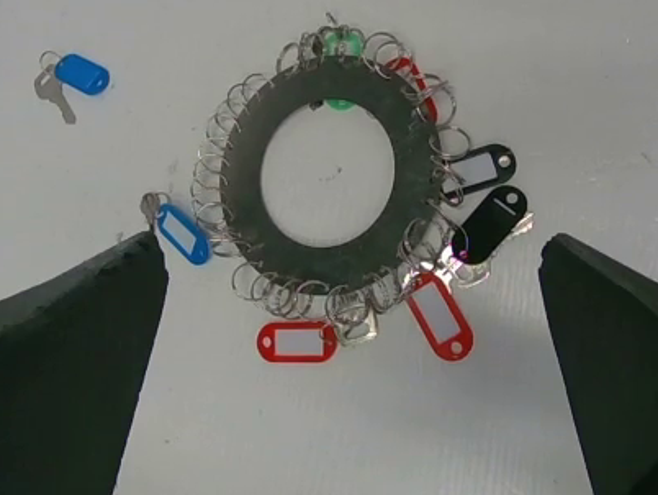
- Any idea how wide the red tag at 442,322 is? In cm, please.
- Looks like 2.2 centimeters.
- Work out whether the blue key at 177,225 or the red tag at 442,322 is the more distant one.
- It would be the blue key.
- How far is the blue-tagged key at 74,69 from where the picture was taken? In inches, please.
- The blue-tagged key at 74,69 sits about 17.5 inches away.
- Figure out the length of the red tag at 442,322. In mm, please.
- 48 millimeters.
